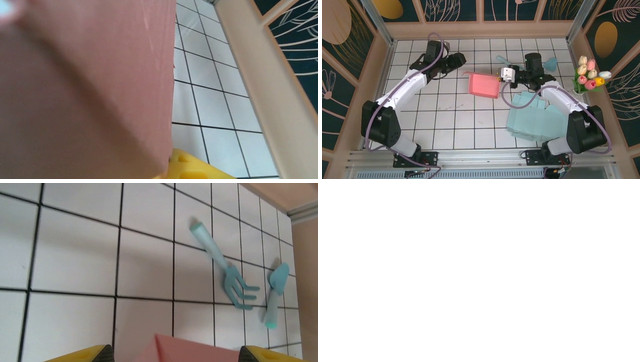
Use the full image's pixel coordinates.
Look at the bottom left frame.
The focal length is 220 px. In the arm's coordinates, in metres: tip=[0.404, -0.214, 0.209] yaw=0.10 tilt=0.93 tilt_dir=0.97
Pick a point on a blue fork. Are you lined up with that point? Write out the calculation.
Blue fork: pixel (230, 276)
Spot straight below the gripper: (59, 333)
Gap right in the picture ≈ 0.309 m
Gap up in the picture ≈ 0.104 m
Picture right, in the arm's axes = (cos(yaw), sin(yaw)) = (cos(0.10), sin(0.10)) = (0.995, 0.100)
Picture up, in the arm's axes = (-sin(yaw), cos(yaw)) = (-0.100, 0.995)
Move = gap right · picture right + gap up · picture up = 0.309 · (0.995, 0.100) + 0.104 · (-0.100, 0.995) = (0.297, 0.134) m
Goal = tip + move = (0.404, -0.214) + (0.297, 0.134) = (0.701, -0.080) m
Distance to move = √(0.297² + 0.134²) = 0.326 m
Lined up (within 0.02 m)? 0.326 ≥ 0.02, so no
